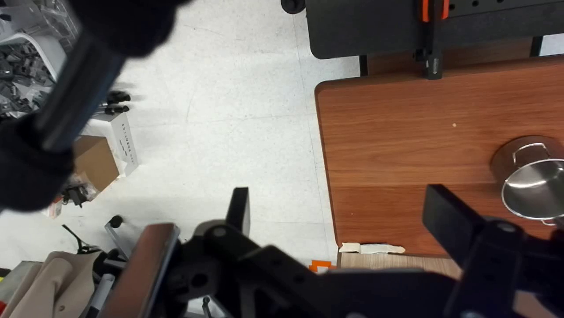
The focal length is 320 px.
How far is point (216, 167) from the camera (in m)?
1.688
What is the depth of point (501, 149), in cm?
46.6
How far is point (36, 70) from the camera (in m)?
1.190
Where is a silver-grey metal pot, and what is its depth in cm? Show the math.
Location: (527, 161)
Edges: (527, 136), (527, 218)
Span in pixels = 218 - 136 = 82 px
Actual span ≈ 11.2 cm
Depth = focal length × actual span / span in pixels = 320 × 11.2 / 82 = 43.7 cm
